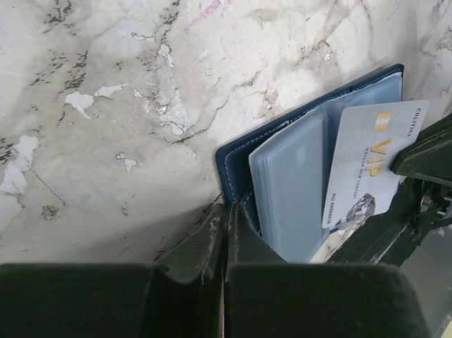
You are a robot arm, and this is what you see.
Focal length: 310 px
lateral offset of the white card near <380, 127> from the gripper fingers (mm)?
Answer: right by 84 millimetres
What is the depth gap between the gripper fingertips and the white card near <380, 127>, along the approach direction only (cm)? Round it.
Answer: 5 centimetres
